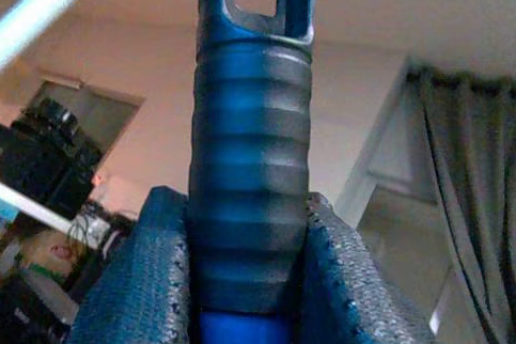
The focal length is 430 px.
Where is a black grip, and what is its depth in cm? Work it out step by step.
Pixel: (252, 78)
Edges: (194, 112), (308, 116)
Size in the image = √((308 - 194)² + (116 - 112)²) = 114 px
Physical size ≈ 2.2 cm
Distance from the camera = focal length · physical size / size in the image = 430 · 2.2 / 114 = 8.3 cm
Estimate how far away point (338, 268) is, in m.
0.07
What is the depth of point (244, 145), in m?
0.08
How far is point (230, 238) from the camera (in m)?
0.07
